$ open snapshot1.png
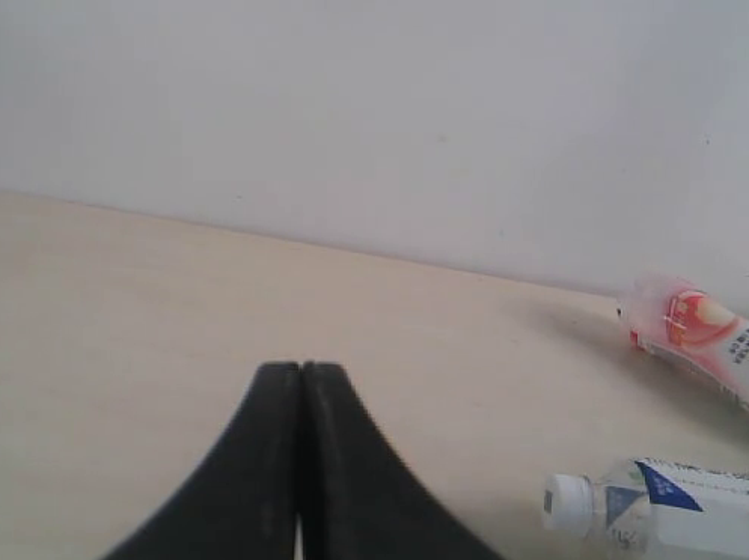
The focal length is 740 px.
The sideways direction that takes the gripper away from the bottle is left.
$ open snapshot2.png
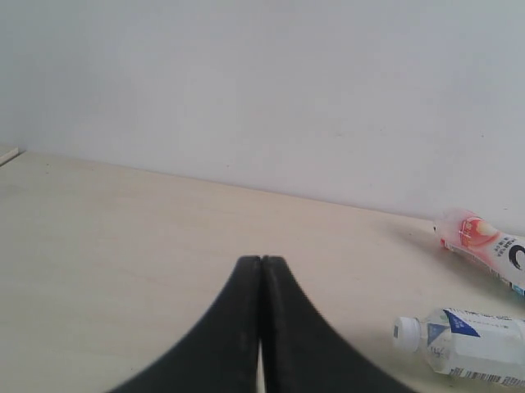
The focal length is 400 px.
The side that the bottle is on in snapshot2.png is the right.
